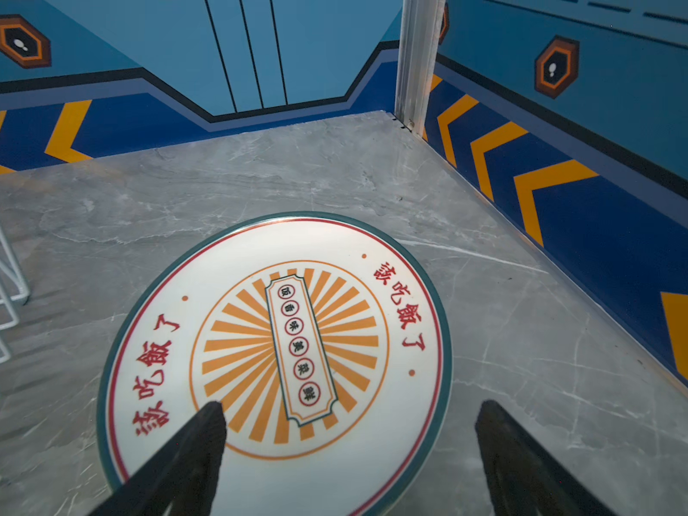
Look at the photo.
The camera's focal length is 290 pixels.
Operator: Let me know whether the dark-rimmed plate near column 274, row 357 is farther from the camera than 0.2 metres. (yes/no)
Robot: no
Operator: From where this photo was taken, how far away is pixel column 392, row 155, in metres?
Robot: 0.359 metres
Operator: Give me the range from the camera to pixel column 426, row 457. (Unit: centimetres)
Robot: 12.2 centimetres
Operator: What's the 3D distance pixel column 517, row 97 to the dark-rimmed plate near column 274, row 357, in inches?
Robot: 13.2 inches
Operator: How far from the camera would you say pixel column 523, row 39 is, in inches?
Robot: 10.7 inches
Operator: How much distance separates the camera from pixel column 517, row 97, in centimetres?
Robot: 29.6 centimetres
